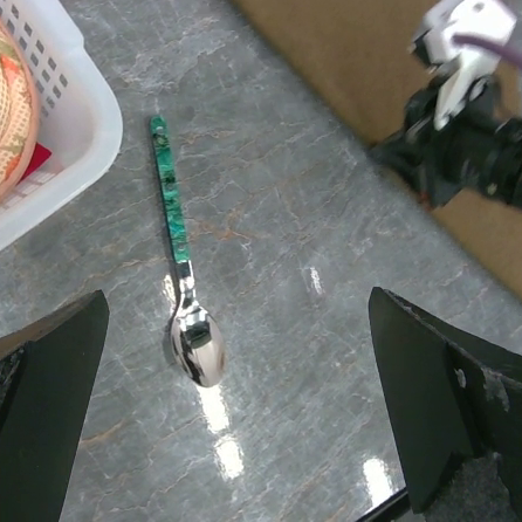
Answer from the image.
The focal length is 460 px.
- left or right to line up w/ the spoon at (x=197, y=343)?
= left
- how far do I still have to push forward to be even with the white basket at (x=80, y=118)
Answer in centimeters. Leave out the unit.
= 13.7
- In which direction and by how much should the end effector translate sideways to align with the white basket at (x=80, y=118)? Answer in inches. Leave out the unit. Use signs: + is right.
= -3.5
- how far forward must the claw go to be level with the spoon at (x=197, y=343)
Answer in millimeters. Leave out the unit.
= 77
